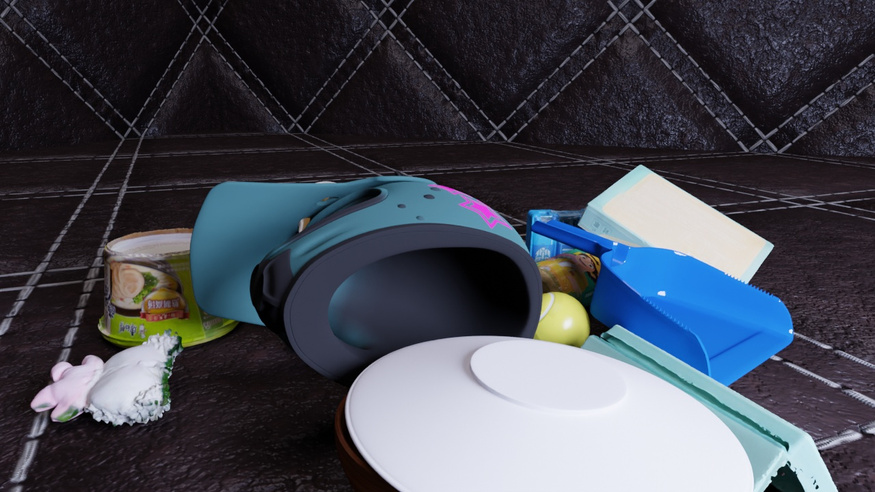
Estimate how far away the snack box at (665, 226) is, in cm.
76.3
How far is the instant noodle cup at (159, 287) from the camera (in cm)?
66.7
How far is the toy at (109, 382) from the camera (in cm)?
51.0
